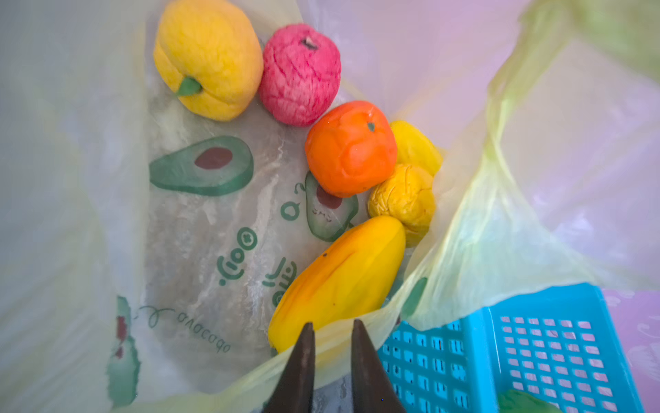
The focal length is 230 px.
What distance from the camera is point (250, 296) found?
0.156 metres

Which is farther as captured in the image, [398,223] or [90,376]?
[398,223]

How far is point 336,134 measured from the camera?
0.173m

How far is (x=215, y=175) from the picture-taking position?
16.6 cm

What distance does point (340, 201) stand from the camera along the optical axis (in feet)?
0.728

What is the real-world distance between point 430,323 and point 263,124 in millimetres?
181

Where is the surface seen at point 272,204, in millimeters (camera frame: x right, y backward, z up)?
(-47, -184, -3)

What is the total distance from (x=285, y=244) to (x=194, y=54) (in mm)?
129

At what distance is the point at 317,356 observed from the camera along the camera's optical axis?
0.108 metres

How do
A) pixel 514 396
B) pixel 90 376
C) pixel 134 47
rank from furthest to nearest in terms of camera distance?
pixel 514 396
pixel 134 47
pixel 90 376

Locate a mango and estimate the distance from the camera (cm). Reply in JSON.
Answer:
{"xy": [339, 282], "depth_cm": 14.1}

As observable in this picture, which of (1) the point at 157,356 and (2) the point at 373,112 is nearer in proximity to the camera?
(1) the point at 157,356

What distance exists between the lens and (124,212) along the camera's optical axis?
0.133 meters

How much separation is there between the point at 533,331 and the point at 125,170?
40.0cm

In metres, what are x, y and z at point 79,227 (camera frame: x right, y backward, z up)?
(-0.132, -0.121, -0.013)

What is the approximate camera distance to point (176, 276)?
13.8 centimetres

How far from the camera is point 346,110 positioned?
7.02 inches

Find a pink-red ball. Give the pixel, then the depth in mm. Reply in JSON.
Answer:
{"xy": [300, 73], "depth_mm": 170}

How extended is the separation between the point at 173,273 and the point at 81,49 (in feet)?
0.467

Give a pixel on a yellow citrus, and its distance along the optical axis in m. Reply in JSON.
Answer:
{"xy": [401, 204], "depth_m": 0.193}
